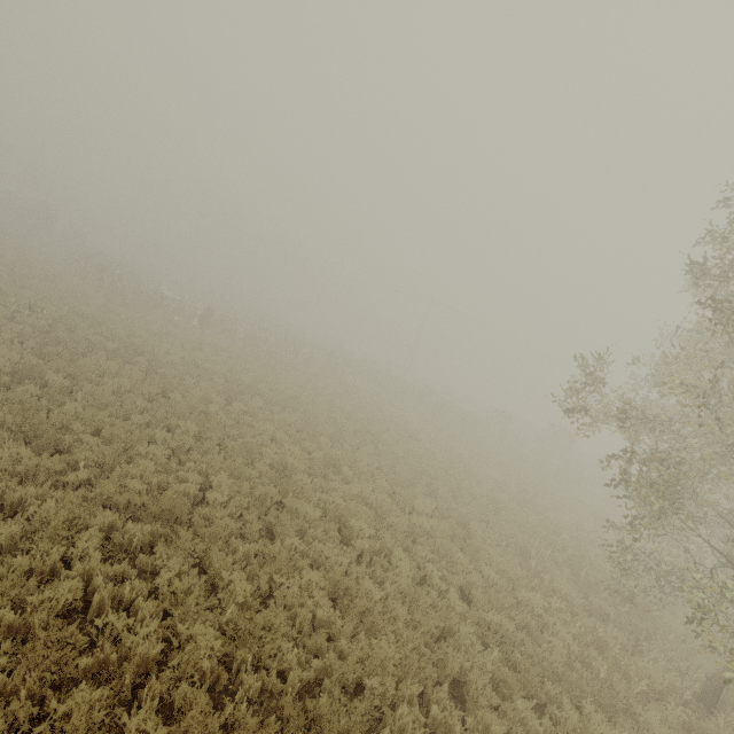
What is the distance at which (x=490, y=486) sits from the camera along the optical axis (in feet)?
54.7

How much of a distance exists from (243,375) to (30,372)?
8.29m

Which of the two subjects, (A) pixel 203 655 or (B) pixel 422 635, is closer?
(A) pixel 203 655

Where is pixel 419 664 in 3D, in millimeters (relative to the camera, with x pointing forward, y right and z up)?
(5785, 823, -4691)

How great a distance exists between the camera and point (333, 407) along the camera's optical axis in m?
20.0

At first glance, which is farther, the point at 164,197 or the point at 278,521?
the point at 164,197

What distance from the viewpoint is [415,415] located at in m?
26.7

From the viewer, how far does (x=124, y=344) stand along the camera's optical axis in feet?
48.9

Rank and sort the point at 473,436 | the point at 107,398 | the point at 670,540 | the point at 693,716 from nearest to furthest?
the point at 693,716 → the point at 107,398 → the point at 670,540 → the point at 473,436

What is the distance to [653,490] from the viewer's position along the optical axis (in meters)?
7.69

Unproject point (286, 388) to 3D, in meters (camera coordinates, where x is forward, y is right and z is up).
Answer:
(19.84, -4.37, -1.15)

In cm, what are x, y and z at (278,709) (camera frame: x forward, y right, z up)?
(478, -116, -446)

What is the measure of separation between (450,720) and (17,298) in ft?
63.6

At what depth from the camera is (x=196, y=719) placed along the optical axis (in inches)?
158

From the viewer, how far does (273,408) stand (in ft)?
50.6

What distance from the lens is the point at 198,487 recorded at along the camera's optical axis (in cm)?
811

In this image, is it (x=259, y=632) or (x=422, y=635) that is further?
(x=422, y=635)

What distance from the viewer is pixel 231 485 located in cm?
855

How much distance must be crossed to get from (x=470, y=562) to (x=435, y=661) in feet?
15.0

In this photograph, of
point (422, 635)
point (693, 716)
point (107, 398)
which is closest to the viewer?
point (422, 635)

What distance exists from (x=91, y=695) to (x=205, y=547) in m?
2.70

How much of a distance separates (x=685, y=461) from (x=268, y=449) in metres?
10.1
